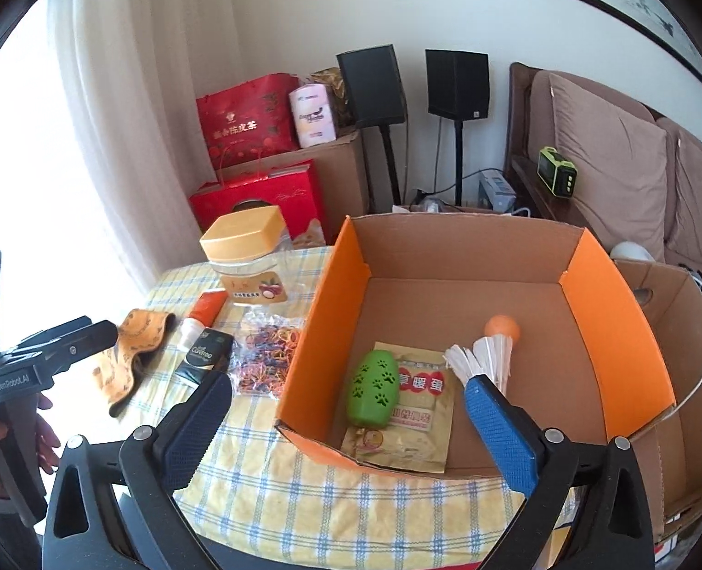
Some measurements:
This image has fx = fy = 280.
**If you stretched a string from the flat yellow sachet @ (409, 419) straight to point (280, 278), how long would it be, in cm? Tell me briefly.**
As the crow flies, the flat yellow sachet @ (409, 419) to point (280, 278) is 19.7 cm.

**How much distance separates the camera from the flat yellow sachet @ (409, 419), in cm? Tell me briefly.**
The flat yellow sachet @ (409, 419) has a depth from the camera of 22.2 cm.

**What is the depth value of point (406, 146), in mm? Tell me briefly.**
Seen from the camera, point (406, 146) lies at a depth of 899 mm.

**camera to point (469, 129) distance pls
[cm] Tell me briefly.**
The distance from the camera to point (469, 129) is 84.2 cm.

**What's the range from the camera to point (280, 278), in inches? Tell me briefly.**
The camera sees point (280, 278) at a depth of 12.1 in.

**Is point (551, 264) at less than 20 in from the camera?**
Yes.

